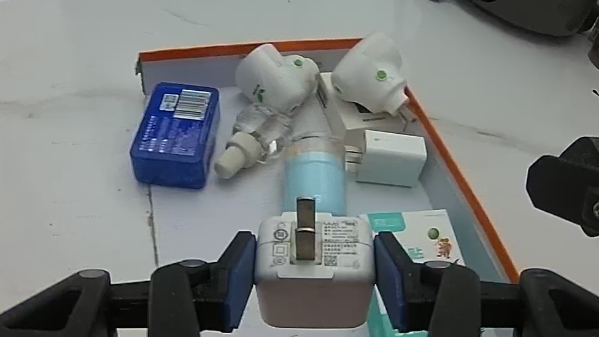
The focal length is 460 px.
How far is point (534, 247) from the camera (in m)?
0.355
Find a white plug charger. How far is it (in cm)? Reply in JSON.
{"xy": [313, 272], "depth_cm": 12.4}
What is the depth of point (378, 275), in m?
0.126
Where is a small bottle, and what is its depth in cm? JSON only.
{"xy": [250, 137], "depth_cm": 35.4}
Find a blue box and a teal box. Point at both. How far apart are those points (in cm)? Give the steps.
Blue box: pixel (174, 134), depth ≈ 33.7 cm
Teal box: pixel (418, 239), depth ≈ 30.7 cm
Gap in the image plane ≈ 19.3 cm
Depth gap = 33.7 − 30.7 = 3.0 cm
Distance = √(gap in the image plane² + depth gap²) = √(19.3² + 3.0²) = 19.5 cm
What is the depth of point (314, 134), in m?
0.344
